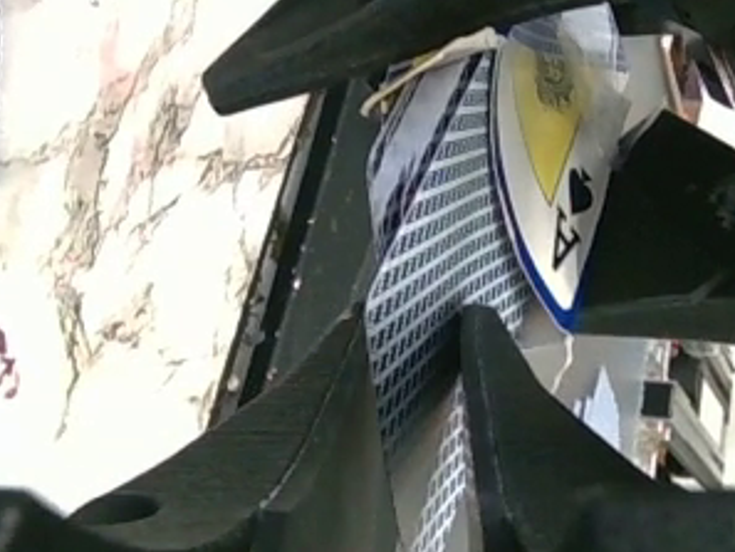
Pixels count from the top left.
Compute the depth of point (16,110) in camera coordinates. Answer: Somewhere near 26.7 centimeters.
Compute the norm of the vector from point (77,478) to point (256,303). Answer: Just about 9.6 centimeters.
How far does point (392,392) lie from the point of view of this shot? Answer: I'd estimate 13.8 centimeters.
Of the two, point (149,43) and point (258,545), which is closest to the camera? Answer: Point (258,545) sits closer.
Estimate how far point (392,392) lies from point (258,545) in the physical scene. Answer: 7.4 centimeters
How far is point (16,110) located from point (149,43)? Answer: About 5.7 centimeters.
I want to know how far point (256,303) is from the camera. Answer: About 36.5 centimeters.
